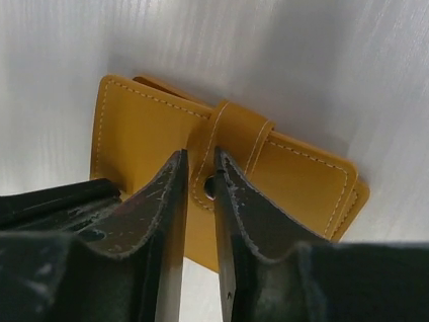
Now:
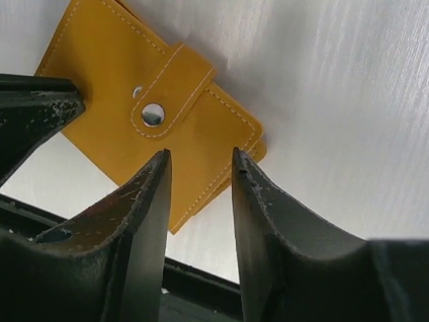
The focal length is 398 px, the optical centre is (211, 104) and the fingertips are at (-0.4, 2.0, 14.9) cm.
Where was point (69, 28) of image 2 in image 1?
[104, 129]
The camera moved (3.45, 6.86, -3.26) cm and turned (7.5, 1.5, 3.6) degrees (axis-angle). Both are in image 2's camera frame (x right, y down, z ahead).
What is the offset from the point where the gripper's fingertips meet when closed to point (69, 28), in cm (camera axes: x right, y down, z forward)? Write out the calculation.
Match in image 1: (104, 129)
Lens distortion: small
Without the rotation = (104, 129) rotated by (-7.5, -1.5, -3.6) degrees = (94, 190)
Shift in y = 190 - 28 = 162 px
Pixels from centre = 190 - 104 = 86 px
Depth = (focal length * move down - pixels from centre * move ahead) / shift = (398 * 6.86 - 86 * (-3.26)) / 162 = (2730.28 - (-280.36)) / 162 = 3010.64 / 162 = 18.6 cm
Right of the camera = (x - centre x) * depth / focal length = (69 - 211) * 18.6 / 398 = -6.6 cm
Down from the camera = (y - centre y) * depth / focal length = (28 - 104) * 18.6 / 398 = -3.6 cm
Offset = (right, down, depth) - fingertips = (-6.6, -3.6, 18.6) - (-0.4, 2.0, 14.9) = (-6.2, -5.6, 3.7) cm
If I closed now, would that point be between the fingertips? no
